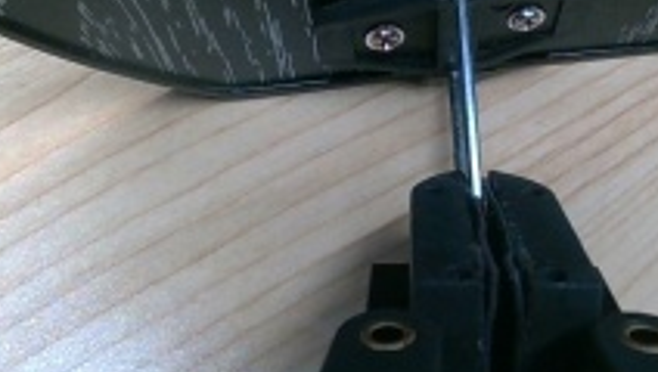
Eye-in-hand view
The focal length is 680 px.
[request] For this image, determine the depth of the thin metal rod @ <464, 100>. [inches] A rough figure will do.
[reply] That's 4 in.
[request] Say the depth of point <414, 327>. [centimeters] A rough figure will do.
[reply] Maybe 7 cm.
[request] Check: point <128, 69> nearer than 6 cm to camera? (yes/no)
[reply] No
